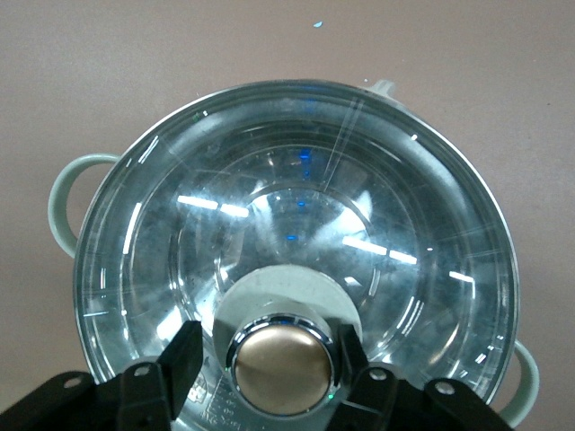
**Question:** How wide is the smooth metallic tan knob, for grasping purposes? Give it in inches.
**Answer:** The physical width of the smooth metallic tan knob comes out to 1.5 inches.

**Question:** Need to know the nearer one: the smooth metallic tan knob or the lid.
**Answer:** Of the smooth metallic tan knob and the lid, the shallower in depth is the smooth metallic tan knob.

